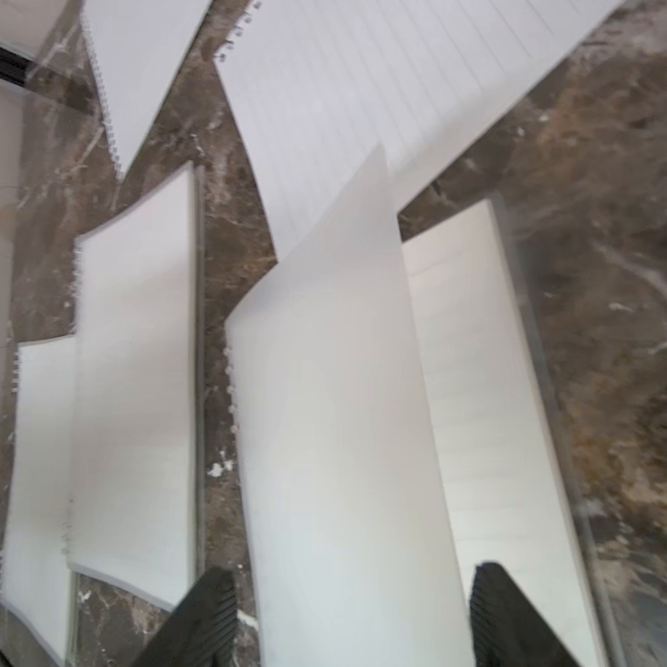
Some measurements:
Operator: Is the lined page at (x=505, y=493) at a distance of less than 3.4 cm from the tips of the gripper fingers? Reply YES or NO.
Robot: NO
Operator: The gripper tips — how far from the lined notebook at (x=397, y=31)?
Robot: 20 cm
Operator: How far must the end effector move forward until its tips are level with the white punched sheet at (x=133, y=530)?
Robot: 15 cm
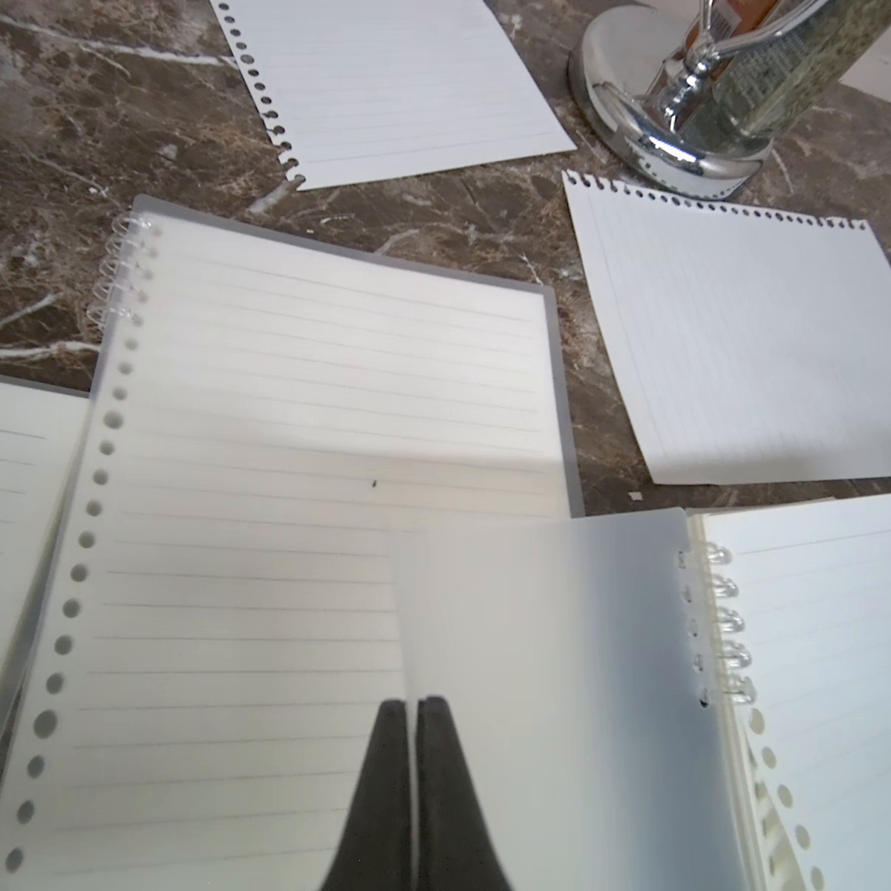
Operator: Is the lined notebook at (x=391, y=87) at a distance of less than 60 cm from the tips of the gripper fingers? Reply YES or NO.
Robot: YES
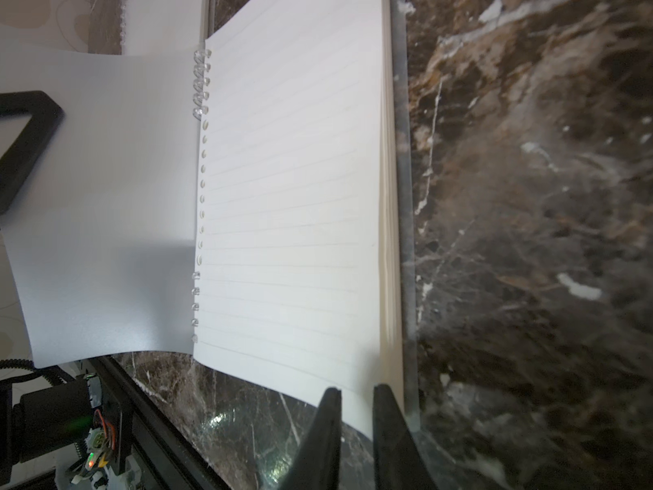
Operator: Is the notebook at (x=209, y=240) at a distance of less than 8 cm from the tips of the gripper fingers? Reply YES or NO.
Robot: NO
